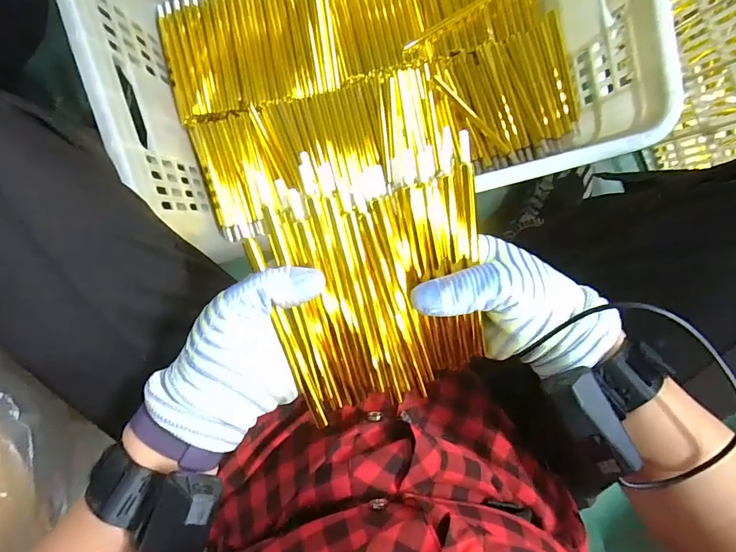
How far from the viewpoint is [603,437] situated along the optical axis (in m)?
0.27

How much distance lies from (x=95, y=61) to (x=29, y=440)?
1.064 ft

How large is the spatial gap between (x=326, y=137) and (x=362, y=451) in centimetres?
41.0

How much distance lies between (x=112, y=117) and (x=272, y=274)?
0.27 meters

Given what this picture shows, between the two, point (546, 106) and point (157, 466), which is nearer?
point (157, 466)

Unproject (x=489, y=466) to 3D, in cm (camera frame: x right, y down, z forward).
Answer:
(9.2, 14.5, 33.7)

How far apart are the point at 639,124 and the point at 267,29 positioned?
1.475 ft

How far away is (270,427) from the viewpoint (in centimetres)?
36.1

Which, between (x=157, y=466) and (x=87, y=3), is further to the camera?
(x=87, y=3)

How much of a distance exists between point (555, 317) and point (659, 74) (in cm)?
28.2

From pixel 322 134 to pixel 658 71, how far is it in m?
0.37

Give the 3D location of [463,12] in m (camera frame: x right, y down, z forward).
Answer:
(0.118, -0.326, 0.548)

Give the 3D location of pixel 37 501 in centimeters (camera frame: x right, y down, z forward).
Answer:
(-24.7, 16.9, 33.2)

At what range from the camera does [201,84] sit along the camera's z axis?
22.31 inches

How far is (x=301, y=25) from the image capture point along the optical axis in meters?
0.57

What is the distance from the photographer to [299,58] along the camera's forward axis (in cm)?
57.4

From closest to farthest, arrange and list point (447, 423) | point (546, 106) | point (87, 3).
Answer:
point (447, 423) → point (87, 3) → point (546, 106)

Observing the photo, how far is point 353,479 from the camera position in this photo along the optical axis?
1.022 ft

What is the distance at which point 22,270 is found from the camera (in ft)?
0.87

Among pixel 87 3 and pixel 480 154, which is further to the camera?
pixel 480 154

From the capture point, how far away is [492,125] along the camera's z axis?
572 millimetres

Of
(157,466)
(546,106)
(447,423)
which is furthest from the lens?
(546,106)

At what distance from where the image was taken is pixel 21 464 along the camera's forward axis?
1.073 feet
